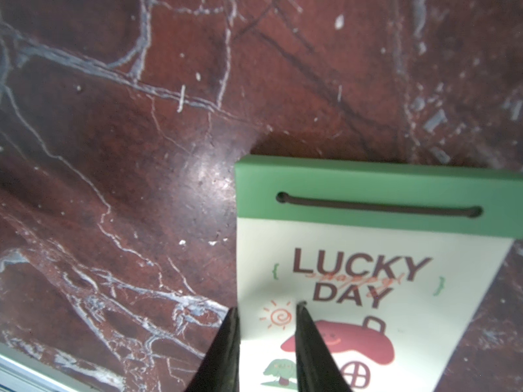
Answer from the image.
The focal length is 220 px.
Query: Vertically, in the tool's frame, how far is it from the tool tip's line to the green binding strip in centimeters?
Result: A correction of 5.7 cm up.
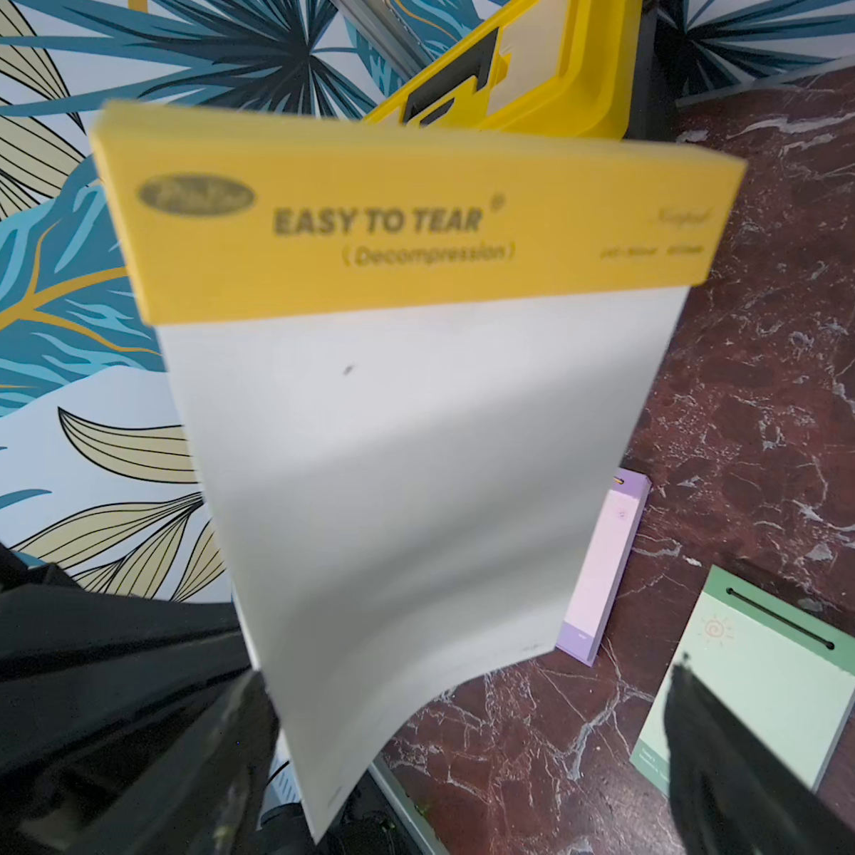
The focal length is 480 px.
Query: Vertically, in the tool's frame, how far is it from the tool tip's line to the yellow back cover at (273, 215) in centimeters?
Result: A correction of 8.3 cm up.
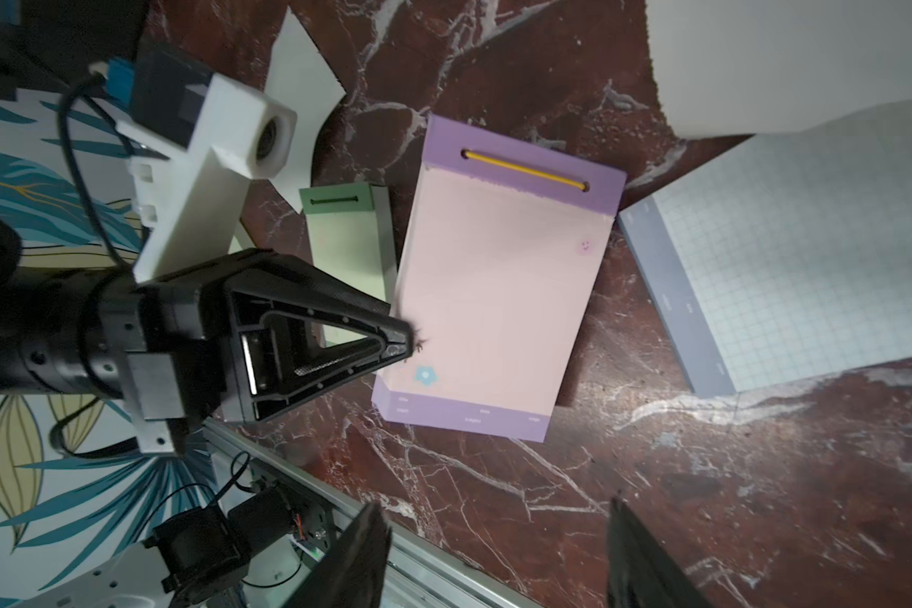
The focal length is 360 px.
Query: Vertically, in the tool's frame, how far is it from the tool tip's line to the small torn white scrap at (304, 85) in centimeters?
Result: A correction of 11.3 cm up.
